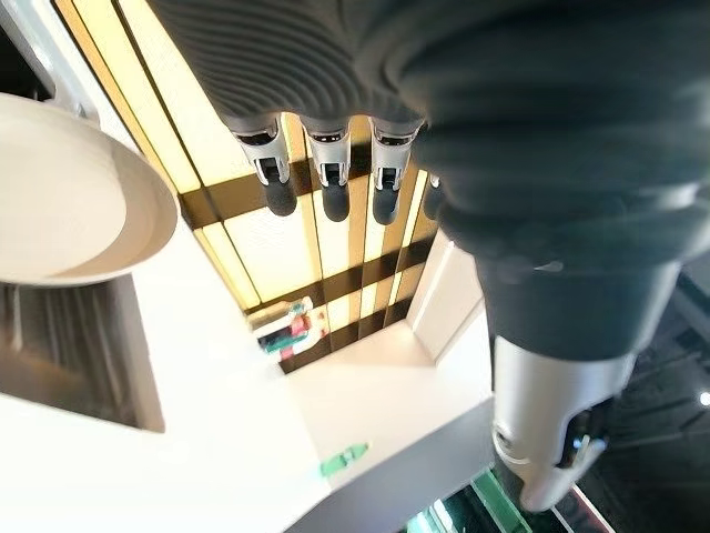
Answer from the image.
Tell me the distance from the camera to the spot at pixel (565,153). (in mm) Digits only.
51
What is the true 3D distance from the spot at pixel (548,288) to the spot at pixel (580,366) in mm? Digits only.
24
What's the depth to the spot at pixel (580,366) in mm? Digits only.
77
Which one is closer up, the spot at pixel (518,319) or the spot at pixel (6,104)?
spot at pixel (518,319)
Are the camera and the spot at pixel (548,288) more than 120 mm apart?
Nope.
